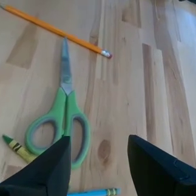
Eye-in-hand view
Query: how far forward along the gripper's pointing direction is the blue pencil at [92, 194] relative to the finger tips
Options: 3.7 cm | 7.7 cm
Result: 7.7 cm
